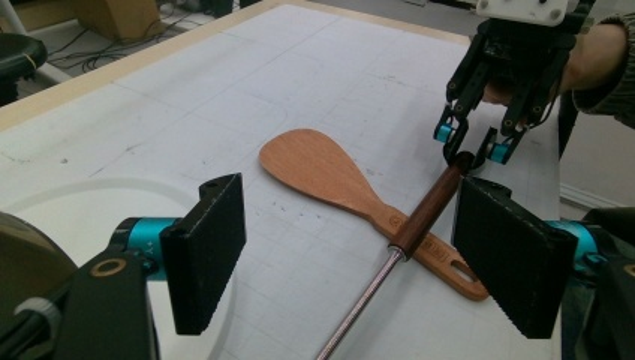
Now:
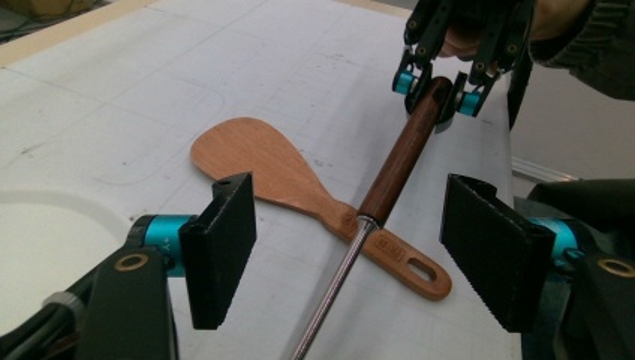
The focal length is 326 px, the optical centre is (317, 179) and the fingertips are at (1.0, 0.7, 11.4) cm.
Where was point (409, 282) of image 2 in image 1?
[451, 281]
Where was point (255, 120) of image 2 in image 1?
[315, 132]
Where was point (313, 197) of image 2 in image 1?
[365, 200]
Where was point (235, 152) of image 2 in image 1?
[297, 158]
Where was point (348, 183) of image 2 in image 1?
[396, 191]
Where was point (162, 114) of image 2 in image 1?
[234, 123]
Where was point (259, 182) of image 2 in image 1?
[317, 184]
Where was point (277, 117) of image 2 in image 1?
[334, 130]
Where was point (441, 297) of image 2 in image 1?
[482, 298]
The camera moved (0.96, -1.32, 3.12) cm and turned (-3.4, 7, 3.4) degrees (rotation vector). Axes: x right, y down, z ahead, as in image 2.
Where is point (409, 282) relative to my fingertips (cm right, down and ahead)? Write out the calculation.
Same point in image 1: (451, 281)
Lens distortion: small
Corrected for the turn = (451, 281) rotated by (3.4, -7, -3.4) degrees = (410, 250)
Disparity in y = 250 - 282 = -32 px
Pixels from centre = 250 - 179 = 71 px
Depth = (focal length × move down - pixels from centre × move ahead) / disparity = (326 × (-1.32) - 71 × 3.12) / (-32) = (-430.32 - 221.52) / (-32) = -651.84 / (-32) = 20.4 cm
Right of the camera = (x - centre x) × depth / focal length = (409 - 317) × 20.4 / 326 = 5.8 cm
Down from the camera = (y - centre y) × depth / focal length = (282 - 179) × 20.4 / 326 = 6.4 cm
From the fingertips = (right, down, depth) - fingertips = (5.8, 6.4, 20.4) - (1.0, 0.7, 11.4) = (4.8, 5.7, 9.0) cm
Between the fingers? no
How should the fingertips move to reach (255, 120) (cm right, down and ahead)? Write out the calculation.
Same point in image 1: (315, 132)
Lens distortion: small
Corrected for the turn = (315, 132) rotated by (3.4, -7, -3.4) degrees = (271, 113)
Disparity in x = 271 - 255 = 16 px
Pixels from centre = 271 - 317 = -46 px
Depth = (focal length × move right - pixels from centre × move ahead) / disparity = (326 × 0.96 - (-46) × 3.12) / 16 = (312.96 - (-143.52)) / 16 = 456.48 / 16 = 28.5 cm
Right of the camera = (x - centre x) × depth / focal length = (255 - 317) × 28.5 / 326 = -5.4 cm
Down from the camera = (y - centre y) × depth / focal length = (120 - 179) × 28.5 / 326 = -5.2 cm
From the fingertips = (right, down, depth) - fingertips = (-5.4, -5.2, 28.5) - (1.0, 0.7, 11.4) = (-6.4, -5.9, 17.1) cm
Between the fingers? no
